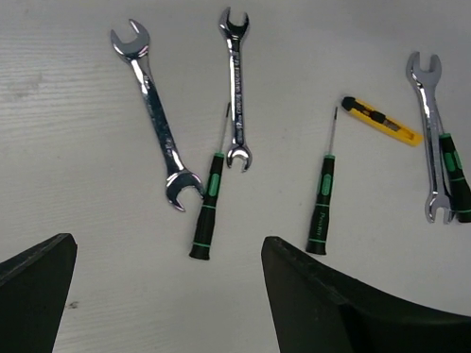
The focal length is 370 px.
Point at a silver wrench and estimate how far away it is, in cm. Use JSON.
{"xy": [424, 81], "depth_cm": 37.7}
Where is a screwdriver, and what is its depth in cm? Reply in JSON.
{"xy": [319, 228], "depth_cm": 35.3}
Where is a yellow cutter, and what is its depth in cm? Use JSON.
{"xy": [362, 110], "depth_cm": 36.1}
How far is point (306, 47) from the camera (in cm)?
35.3
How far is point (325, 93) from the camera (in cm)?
36.0
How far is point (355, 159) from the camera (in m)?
0.370
